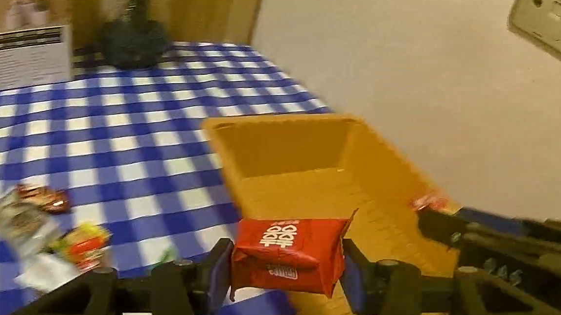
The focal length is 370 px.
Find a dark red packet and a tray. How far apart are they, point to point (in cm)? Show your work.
Dark red packet: pixel (297, 255), depth ≈ 13.4 cm
Tray: pixel (300, 165), depth ≈ 43.9 cm
Gap in the image plane ≈ 3.1 cm
Depth gap = 43.9 - 13.4 = 30.5 cm
Total distance = √(gap in the image plane² + depth gap²) = √(3.1² + 30.5²) = 30.7 cm
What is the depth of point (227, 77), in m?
0.622
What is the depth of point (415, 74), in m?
0.472
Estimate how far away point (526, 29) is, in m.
0.326
